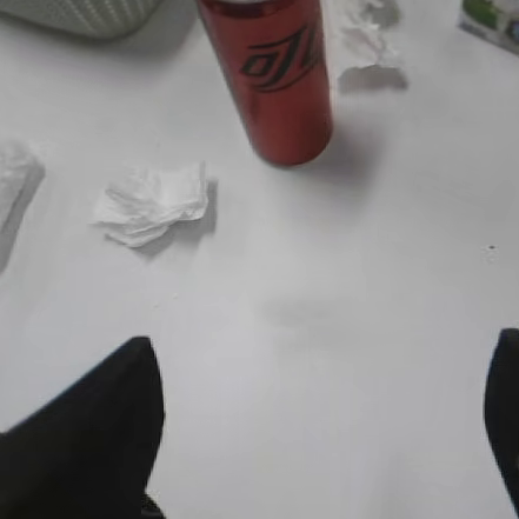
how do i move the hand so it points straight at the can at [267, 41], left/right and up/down Left: 2.2 centimeters / up: 5.6 centimeters
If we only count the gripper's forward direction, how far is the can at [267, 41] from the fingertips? 17.3 centimeters
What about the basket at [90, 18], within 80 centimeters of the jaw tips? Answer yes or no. Yes
